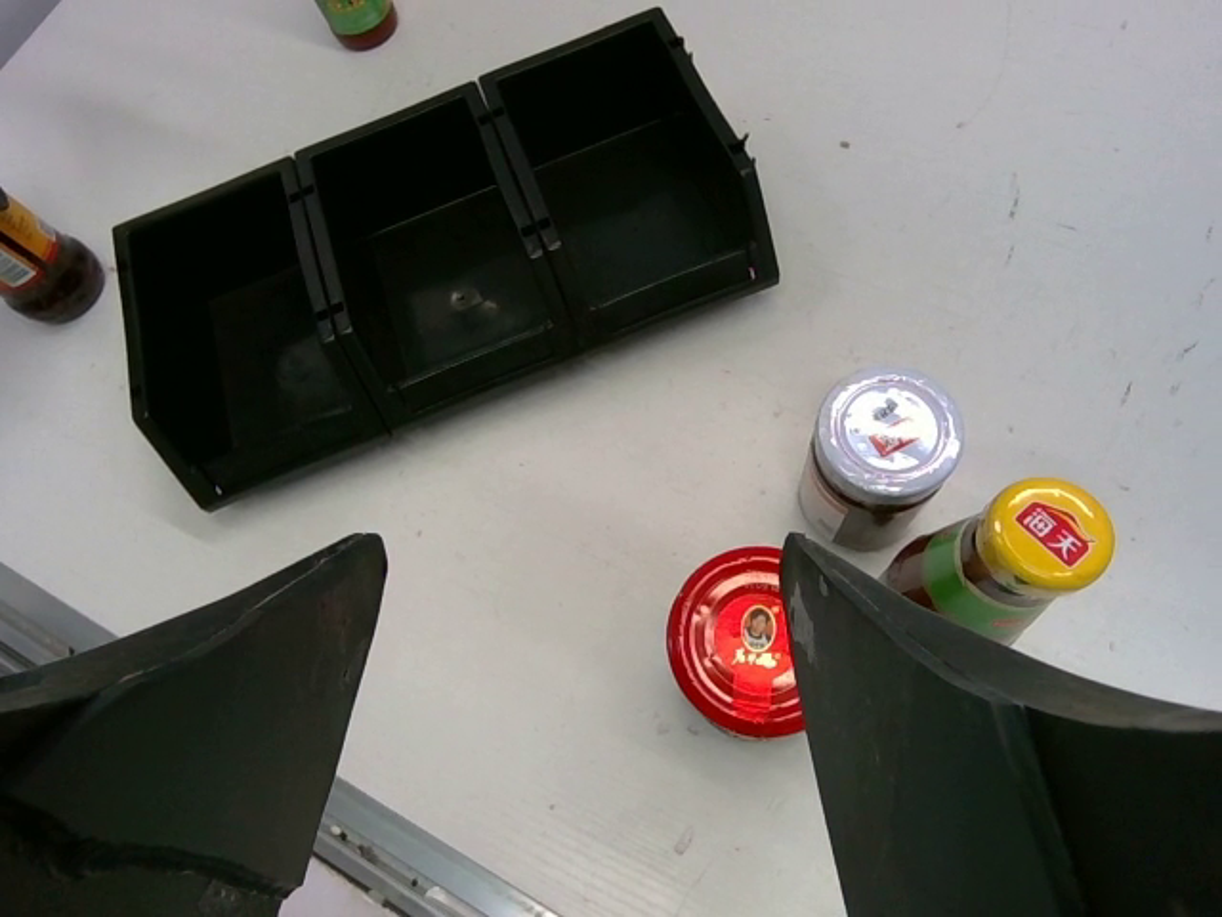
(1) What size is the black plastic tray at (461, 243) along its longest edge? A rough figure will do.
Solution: 14 inches
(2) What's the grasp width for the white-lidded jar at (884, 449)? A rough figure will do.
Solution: 2 inches
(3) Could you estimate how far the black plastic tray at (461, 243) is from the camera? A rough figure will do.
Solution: 20 inches
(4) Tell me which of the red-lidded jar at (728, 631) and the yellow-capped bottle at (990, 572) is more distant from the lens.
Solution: the red-lidded jar
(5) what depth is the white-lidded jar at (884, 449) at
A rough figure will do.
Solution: 12 inches
